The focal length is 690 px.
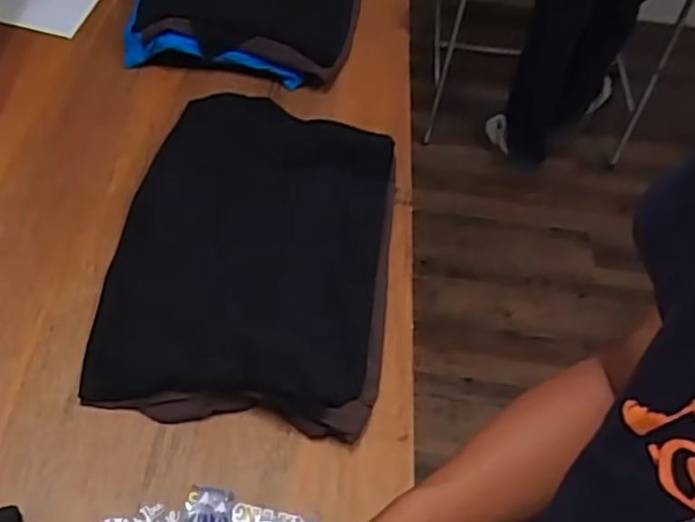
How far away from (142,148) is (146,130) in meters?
0.032

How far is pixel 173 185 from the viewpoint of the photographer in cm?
99.7

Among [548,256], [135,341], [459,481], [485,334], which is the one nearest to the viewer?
[459,481]

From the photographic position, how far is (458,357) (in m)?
1.897

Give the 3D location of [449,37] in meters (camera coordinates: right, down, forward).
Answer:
(0.346, -0.798, 2.726)

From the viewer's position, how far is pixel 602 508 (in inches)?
13.89

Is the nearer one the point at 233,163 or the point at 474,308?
the point at 233,163

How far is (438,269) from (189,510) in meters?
1.419

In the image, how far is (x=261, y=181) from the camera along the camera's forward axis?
3.373 ft

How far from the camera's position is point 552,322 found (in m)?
2.044

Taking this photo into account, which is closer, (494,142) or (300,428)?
(300,428)

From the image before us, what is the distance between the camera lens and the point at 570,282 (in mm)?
2141

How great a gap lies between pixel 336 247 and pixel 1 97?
23.18 inches

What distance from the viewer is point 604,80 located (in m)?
2.562

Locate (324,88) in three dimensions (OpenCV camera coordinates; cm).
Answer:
(-4.7, -28.2, 120.1)

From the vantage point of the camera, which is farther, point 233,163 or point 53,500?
point 233,163

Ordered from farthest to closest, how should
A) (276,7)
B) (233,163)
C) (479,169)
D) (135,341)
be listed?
(479,169)
(276,7)
(233,163)
(135,341)

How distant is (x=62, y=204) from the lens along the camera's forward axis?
3.134 ft

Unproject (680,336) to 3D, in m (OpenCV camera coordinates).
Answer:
(0.146, 0.036, 0.338)

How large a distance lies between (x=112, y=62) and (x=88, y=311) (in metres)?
0.507

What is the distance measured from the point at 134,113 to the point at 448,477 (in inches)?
32.79

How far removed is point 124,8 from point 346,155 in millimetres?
492

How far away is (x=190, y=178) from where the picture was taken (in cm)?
101.2
